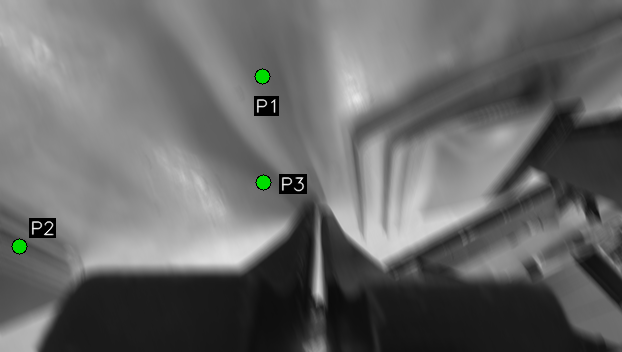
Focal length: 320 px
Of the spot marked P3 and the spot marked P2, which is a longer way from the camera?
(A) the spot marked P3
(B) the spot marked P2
A
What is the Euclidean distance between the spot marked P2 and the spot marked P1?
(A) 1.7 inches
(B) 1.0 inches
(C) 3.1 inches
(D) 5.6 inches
C
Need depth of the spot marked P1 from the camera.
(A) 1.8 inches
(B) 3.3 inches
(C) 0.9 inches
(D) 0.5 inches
B
